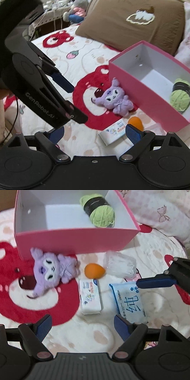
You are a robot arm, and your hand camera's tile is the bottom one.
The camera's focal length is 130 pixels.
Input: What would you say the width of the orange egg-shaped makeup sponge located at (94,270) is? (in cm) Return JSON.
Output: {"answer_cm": 3.9}
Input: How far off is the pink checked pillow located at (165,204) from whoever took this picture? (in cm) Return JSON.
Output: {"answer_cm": 36.4}
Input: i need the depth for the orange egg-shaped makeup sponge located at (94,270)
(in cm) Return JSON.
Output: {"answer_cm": 31.1}
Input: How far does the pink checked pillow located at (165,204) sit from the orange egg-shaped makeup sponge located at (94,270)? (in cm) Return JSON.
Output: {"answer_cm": 40.8}
